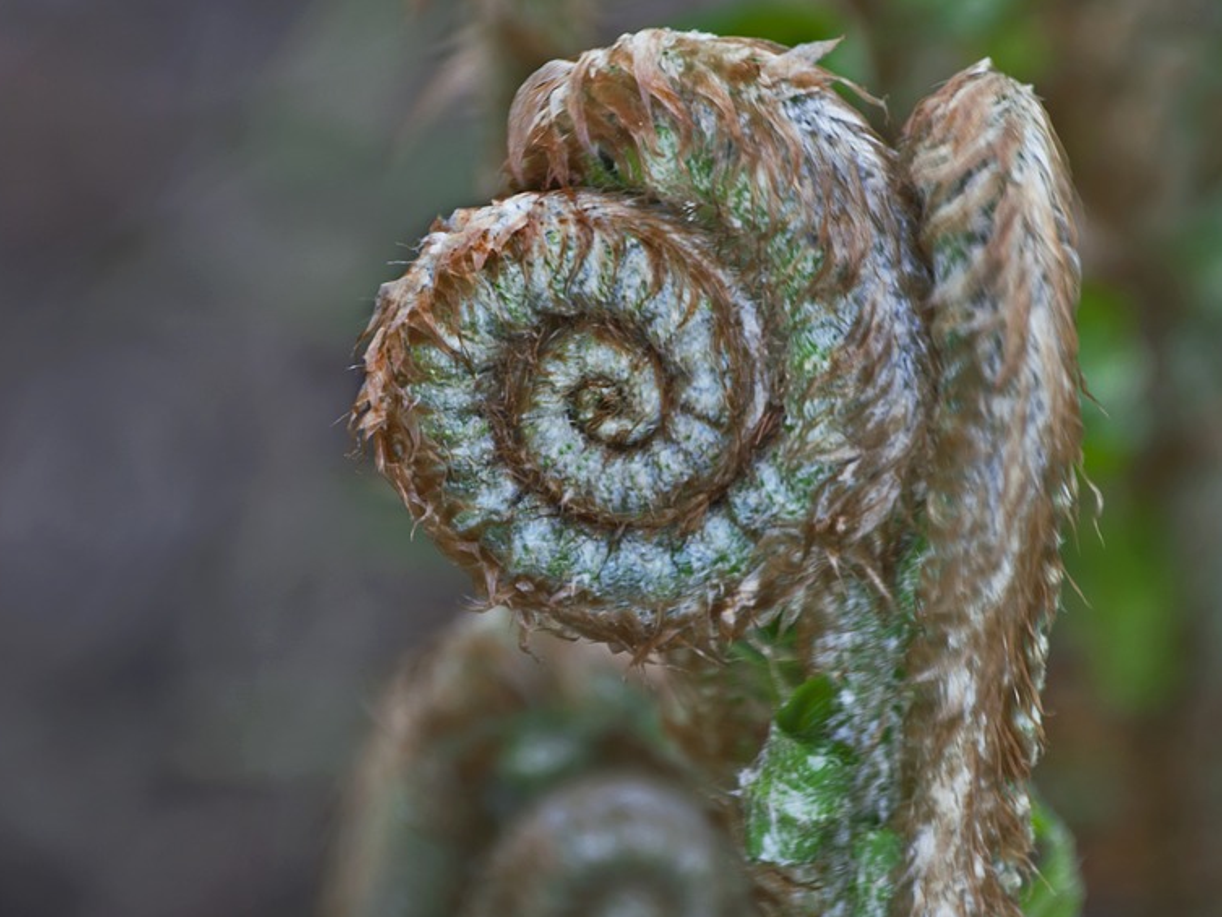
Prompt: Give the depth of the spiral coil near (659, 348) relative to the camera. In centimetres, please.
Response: 15.4 centimeters, roughly.

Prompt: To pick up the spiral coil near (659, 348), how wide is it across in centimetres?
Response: Around 2.8 centimeters across.

